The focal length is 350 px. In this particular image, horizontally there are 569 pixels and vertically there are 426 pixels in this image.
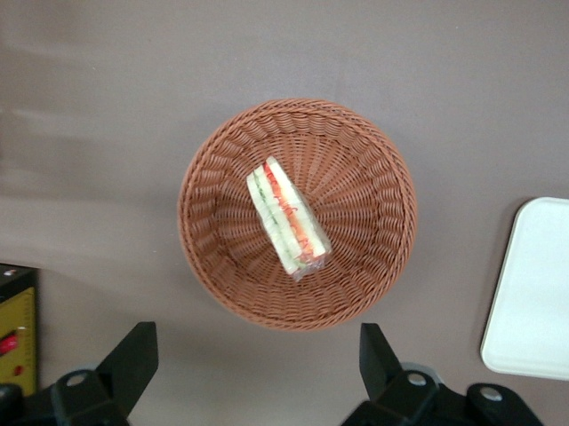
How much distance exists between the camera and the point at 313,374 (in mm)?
532

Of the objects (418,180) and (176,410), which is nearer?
(418,180)

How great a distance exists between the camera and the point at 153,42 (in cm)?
43.5

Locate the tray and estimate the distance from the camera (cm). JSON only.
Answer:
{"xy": [534, 293], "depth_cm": 49.0}

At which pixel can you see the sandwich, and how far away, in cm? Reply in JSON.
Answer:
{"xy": [286, 217], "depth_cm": 37.9}

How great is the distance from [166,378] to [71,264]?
228 millimetres

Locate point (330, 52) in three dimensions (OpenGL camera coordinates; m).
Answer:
(0.055, 0.208, -0.432)

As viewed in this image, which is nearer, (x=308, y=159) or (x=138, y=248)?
(x=308, y=159)

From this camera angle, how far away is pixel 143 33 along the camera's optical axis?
43.3 centimetres

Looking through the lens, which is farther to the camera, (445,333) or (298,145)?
(445,333)

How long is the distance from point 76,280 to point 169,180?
212mm

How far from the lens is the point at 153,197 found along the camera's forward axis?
47.9 cm

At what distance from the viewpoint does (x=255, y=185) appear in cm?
42.3

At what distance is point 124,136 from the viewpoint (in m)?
0.461

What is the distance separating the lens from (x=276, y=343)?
0.522m

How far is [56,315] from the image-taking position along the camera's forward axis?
52.1 centimetres

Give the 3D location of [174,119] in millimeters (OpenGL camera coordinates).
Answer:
(-148, 130, -455)

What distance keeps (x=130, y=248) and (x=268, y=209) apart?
23.2cm

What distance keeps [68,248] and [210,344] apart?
25.2 cm
